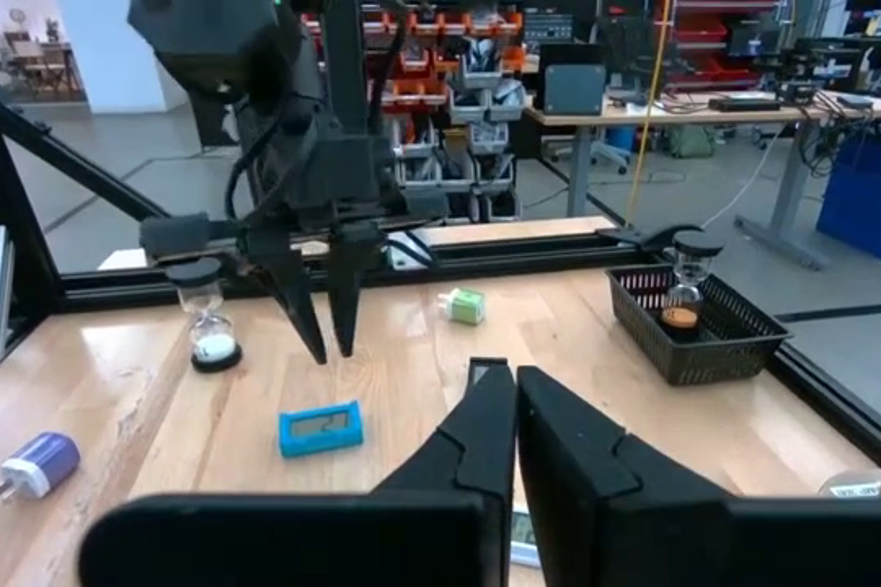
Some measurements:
[request] What is the true length of the small display at 320,428, not its size in pixels (metres)?
[reply] 0.064
[request] Need depth of the small display at 320,428 from the camera. Give it in metres.
[reply] 0.413
